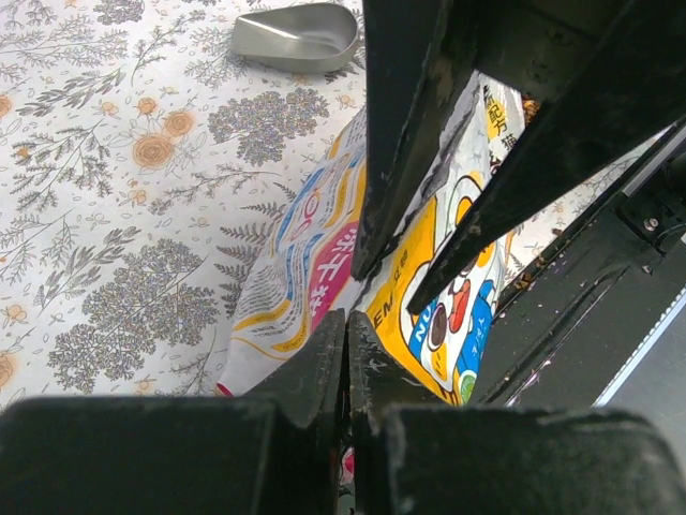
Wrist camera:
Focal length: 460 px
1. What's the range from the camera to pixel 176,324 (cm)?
41.3
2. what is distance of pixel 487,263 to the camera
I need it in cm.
28.2
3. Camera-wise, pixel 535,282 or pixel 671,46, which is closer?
pixel 671,46
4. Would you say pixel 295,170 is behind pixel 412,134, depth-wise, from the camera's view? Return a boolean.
True
